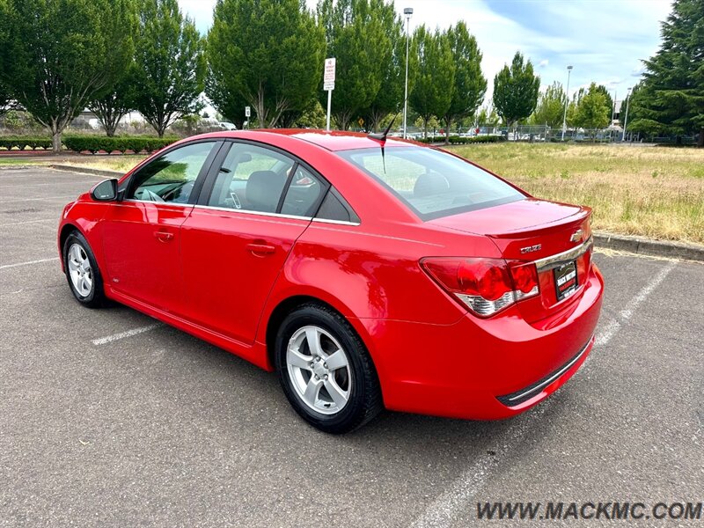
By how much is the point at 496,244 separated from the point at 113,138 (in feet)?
107

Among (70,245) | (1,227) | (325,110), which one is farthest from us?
(325,110)

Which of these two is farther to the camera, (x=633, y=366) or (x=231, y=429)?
(x=633, y=366)

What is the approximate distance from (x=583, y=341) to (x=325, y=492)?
1.50 metres

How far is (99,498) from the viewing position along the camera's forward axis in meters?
2.29

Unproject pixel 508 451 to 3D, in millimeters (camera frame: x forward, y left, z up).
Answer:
(2674, -775, -928)

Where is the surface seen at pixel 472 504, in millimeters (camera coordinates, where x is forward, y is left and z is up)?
(2289, -510, -1022)

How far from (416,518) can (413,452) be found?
1.51 ft

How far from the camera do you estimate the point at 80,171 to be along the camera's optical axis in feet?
59.5

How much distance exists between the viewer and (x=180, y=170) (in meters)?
3.69

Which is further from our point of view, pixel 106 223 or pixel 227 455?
pixel 106 223

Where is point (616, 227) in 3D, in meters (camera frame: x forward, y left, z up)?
(7.40, -3.63, 0.50)

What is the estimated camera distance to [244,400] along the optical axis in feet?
10.2

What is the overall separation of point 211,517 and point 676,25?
6393cm

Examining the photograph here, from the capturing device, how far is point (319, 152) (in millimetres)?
2934

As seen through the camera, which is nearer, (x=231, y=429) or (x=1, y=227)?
(x=231, y=429)

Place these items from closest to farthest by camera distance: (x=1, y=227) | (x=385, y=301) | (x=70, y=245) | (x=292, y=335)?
(x=385, y=301) < (x=292, y=335) < (x=70, y=245) < (x=1, y=227)

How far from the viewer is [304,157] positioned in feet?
9.66

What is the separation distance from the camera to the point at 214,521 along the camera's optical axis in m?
2.17

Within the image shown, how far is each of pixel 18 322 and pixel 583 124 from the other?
79417 mm

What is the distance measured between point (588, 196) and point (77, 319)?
9.09 metres

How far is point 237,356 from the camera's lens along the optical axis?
373 cm

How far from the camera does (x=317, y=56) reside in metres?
33.3
